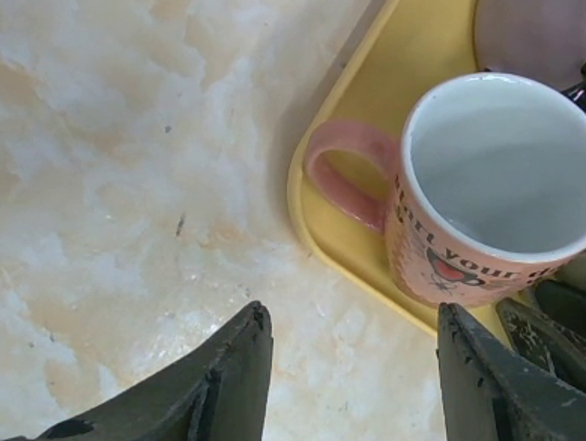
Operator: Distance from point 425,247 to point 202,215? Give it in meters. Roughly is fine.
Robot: As the crow flies, point 202,215 to point 425,247 is 0.08 m.
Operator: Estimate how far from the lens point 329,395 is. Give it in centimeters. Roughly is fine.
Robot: The estimated depth of point 329,395 from the camera is 26 cm.
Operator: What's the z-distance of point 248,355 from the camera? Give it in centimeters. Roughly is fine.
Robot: Along the camera's viewing axis, point 248,355 is 12 cm out.
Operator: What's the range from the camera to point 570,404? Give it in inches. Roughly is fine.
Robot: From the lens, point 570,404 is about 3 in away.
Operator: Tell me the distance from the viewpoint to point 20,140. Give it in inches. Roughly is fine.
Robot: Relative to the camera, point 20,140 sits at a depth of 7 in.
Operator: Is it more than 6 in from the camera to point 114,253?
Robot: yes
